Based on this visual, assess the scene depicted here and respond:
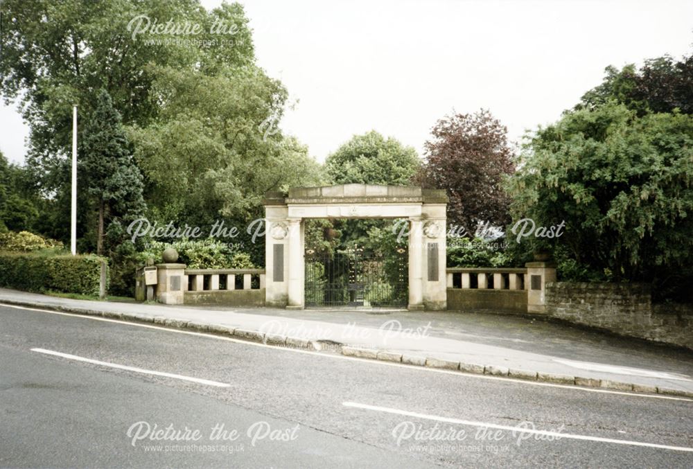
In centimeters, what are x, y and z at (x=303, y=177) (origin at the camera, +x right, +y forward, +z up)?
(-187, 2386, 249)

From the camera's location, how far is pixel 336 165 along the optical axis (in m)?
47.9

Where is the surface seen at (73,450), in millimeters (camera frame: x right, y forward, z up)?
(-2304, 4598, -1827)

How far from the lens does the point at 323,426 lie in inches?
214

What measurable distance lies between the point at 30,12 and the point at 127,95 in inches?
265

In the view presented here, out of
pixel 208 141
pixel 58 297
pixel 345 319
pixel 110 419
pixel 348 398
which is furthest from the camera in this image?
pixel 208 141

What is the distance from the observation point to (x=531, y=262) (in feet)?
52.1

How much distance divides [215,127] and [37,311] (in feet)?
42.0

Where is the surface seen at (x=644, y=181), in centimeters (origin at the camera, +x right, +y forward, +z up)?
(718, 1313, 129)

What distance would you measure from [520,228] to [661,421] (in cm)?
1018

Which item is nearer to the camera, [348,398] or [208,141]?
[348,398]

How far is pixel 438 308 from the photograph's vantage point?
16250mm

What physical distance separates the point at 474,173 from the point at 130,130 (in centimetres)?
1633

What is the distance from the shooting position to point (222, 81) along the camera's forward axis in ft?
80.2

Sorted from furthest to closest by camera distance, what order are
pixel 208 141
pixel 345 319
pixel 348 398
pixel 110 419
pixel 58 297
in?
pixel 208 141, pixel 58 297, pixel 345 319, pixel 348 398, pixel 110 419

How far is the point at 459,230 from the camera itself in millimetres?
25016

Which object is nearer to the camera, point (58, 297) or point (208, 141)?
point (58, 297)

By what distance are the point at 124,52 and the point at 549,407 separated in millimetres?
29497

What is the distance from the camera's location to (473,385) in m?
7.69

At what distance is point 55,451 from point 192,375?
275cm

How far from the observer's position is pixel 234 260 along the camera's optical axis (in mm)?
18172

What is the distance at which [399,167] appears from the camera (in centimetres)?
4597

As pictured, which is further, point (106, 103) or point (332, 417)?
point (106, 103)
